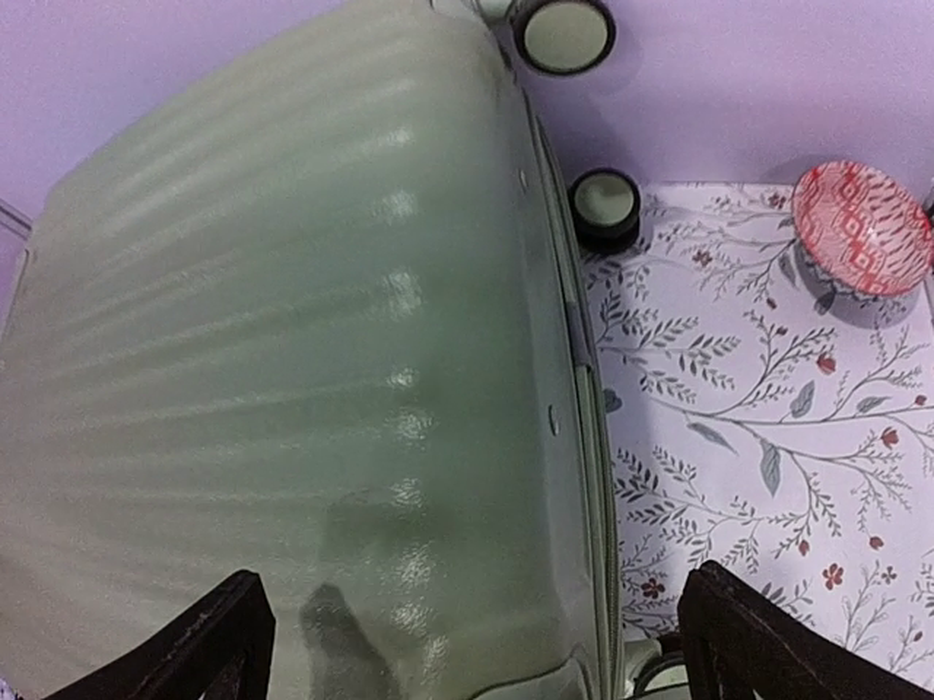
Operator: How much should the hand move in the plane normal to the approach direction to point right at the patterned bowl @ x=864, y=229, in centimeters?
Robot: right by 31.5 centimeters, then up by 4.4 centimeters
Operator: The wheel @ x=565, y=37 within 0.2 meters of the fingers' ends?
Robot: nope
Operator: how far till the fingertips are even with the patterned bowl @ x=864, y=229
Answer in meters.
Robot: 0.251 meters
